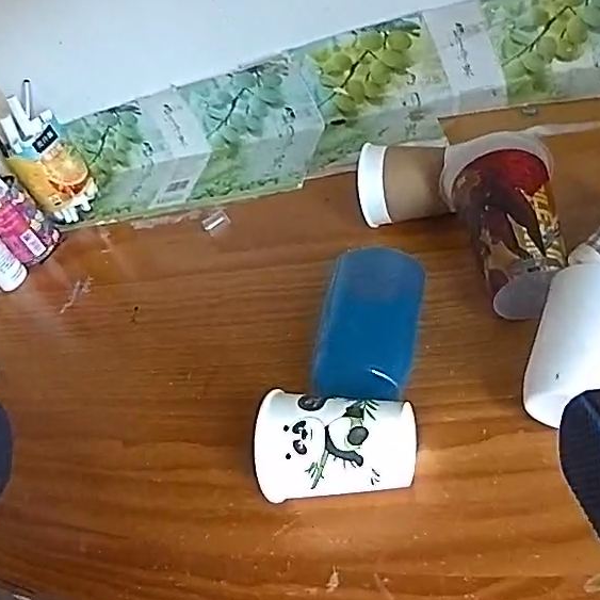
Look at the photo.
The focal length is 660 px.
depth of the white cup located at 317,447: 360 mm
the white cup located at 317,447 estimated length: 94 mm
